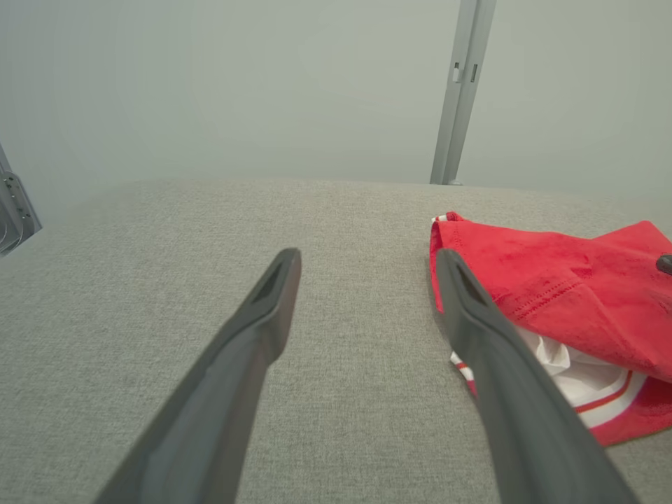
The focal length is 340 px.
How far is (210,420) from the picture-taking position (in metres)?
0.06

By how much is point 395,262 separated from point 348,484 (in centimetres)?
18.0

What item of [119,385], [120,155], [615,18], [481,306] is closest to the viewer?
[481,306]

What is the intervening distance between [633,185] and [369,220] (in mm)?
861

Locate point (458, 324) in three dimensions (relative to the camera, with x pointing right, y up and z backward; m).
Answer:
(0.031, -0.018, -0.084)

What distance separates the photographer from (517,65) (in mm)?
673

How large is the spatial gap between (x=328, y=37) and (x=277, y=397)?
0.68m

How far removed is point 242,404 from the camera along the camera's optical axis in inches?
2.67

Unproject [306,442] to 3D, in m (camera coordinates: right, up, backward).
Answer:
(-0.015, -0.105, -0.191)

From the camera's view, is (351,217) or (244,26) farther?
(244,26)

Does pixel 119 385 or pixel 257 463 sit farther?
pixel 119 385

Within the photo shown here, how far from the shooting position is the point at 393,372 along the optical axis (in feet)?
0.73

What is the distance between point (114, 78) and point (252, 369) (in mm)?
860

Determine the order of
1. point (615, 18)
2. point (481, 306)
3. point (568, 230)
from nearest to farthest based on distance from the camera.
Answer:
point (481, 306), point (568, 230), point (615, 18)

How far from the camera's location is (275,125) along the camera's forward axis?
0.75m

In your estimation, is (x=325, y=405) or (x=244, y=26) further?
(x=244, y=26)

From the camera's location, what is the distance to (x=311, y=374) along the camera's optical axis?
0.22 metres

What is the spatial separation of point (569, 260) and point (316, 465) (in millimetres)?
225

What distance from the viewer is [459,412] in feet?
0.66

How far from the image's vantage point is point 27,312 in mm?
269

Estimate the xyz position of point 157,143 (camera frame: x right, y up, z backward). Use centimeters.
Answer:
(-40.0, 24.6, -78.2)

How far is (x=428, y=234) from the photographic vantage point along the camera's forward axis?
352 millimetres

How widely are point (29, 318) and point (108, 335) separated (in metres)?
0.07
